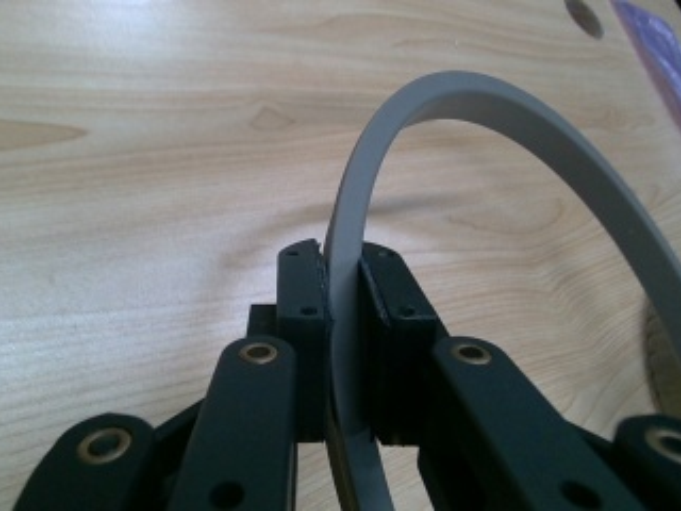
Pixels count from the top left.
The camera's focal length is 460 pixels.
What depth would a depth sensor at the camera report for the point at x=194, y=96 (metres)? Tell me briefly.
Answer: It's about 0.176 m away.
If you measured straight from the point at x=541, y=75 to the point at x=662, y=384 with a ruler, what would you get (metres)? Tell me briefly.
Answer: Around 0.210 m, point to point.
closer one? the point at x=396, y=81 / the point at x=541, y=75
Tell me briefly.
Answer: the point at x=396, y=81
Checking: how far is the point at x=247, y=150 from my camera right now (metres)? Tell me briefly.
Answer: About 0.180 m.
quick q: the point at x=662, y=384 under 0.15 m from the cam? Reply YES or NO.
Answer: NO
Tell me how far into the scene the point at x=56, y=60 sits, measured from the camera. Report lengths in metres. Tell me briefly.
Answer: It's about 0.152 m away.
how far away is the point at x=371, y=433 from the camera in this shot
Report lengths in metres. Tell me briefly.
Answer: 0.086 m, roughly.
